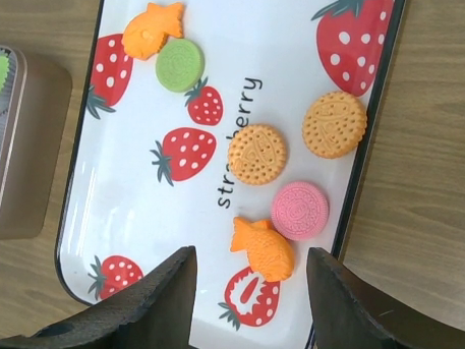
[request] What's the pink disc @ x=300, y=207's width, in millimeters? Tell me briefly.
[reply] 43 mm, roughly.
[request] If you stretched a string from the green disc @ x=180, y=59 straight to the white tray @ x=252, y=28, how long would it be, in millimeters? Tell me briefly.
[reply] Roughly 66 mm.
